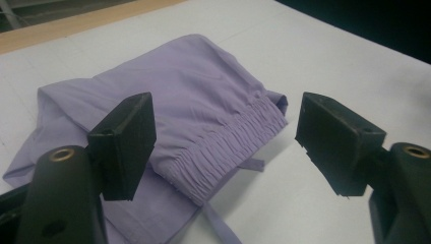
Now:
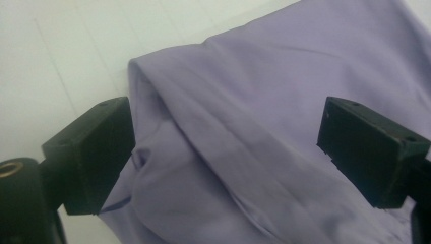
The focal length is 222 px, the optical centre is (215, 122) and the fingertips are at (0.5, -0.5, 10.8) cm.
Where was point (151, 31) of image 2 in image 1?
[55, 75]
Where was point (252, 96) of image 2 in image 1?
[122, 95]
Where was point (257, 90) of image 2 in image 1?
[125, 93]
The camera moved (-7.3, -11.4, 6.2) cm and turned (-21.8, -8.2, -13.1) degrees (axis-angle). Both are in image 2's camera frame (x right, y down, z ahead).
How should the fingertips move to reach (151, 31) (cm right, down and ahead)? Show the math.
In image 1: (55, 75)
Lens distortion: small
Without the rotation = (55, 75) rotated by (21.8, 8.2, 13.1) degrees = (99, -54)
Shift in y = -54 - 31 = -85 px
Pixels from centre = -54 - 122 = -176 px
Depth = (focal length * move down - pixels from centre * move ahead) / shift = (222 * (-11.4) - (-176) * 6.2) / (-85) = (-2530.8 - (-1091.2)) / (-85) = -1439.6 / (-85) = 16.9 cm
Right of the camera = (x - centre x) * depth / focal length = (151 - 215) * 16.9 / 222 = -4.9 cm
Down from the camera = (y - centre y) * depth / focal length = (31 - 122) * 16.9 / 222 = -6.9 cm
Offset = (right, down, depth) - fingertips = (-4.9, -6.9, 16.9) - (0.5, -0.5, 10.8) = (-5.4, -6.4, 6.1) cm
Between the fingers? no
